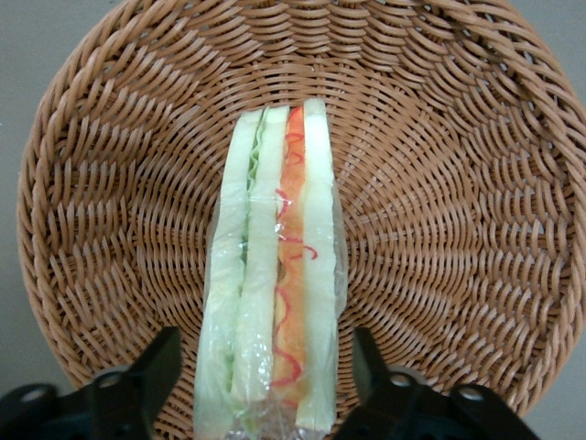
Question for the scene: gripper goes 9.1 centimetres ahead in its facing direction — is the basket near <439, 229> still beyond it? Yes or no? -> no
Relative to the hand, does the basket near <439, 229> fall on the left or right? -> right
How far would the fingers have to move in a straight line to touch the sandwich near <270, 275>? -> about 45 millimetres
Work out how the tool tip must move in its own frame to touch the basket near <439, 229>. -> right 98 millimetres, up 41 millimetres and forward 54 millimetres
